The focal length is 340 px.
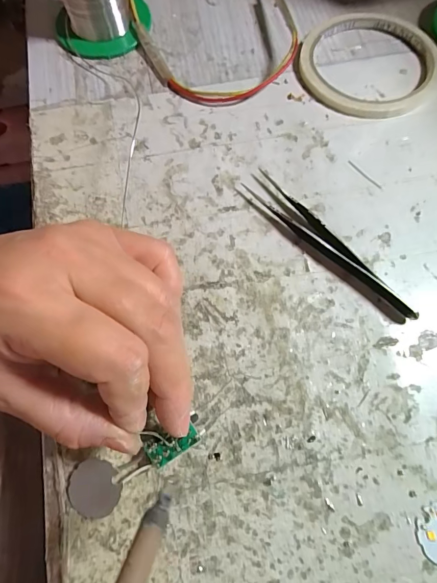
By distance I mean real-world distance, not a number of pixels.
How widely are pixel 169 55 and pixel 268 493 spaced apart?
280mm

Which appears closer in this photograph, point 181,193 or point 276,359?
point 276,359

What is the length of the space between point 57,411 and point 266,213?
14.7 cm

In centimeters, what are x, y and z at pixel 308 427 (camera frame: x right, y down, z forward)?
(4.3, 6.5, 16.6)

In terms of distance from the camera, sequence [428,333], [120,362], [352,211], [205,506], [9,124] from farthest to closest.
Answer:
[9,124] → [352,211] → [428,333] → [205,506] → [120,362]

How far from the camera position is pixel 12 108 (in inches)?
22.65

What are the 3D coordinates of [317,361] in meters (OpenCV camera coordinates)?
(0.051, 0.036, 0.177)

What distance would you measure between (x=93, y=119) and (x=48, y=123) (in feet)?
0.09

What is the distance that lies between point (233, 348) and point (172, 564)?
0.320 ft

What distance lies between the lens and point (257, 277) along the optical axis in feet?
0.62

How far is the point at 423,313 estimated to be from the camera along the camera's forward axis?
0.18m

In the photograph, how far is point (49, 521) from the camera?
0.16 metres

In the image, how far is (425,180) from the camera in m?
0.21

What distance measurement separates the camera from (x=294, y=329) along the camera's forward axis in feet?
0.59

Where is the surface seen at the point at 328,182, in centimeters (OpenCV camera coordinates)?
(6.7, -6.6, 20.9)

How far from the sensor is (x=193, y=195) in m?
0.21

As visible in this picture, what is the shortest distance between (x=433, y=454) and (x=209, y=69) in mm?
267

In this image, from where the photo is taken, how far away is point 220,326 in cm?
18.1

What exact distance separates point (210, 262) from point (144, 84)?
0.14 metres

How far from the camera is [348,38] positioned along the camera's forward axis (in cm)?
24.9

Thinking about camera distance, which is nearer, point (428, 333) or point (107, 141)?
point (428, 333)

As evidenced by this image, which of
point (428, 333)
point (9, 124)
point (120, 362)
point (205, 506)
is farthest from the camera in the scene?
point (9, 124)

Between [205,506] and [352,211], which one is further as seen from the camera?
[352,211]
